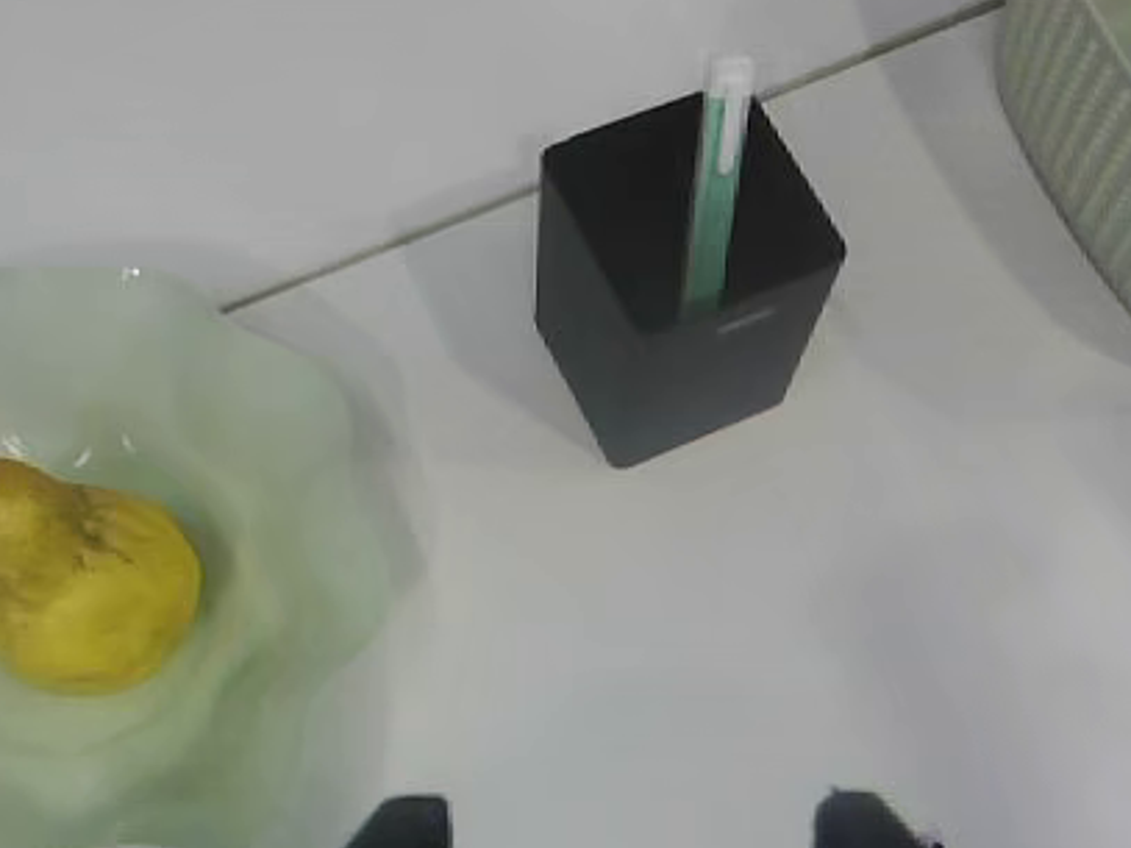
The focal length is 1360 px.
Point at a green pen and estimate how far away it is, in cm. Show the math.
Position in the image: (732, 76)
Opposite edges: (701, 312), (733, 55)
Size in the image = √((733 - 701)² + (312 - 55)²) = 259 px
True size ≈ 8.4 cm
Distance = focal length · true size / size in the image = 1360 · 8.4 / 259 = 44.1 cm
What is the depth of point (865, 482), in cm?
50.9
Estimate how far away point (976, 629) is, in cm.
49.1
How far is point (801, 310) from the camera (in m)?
0.441
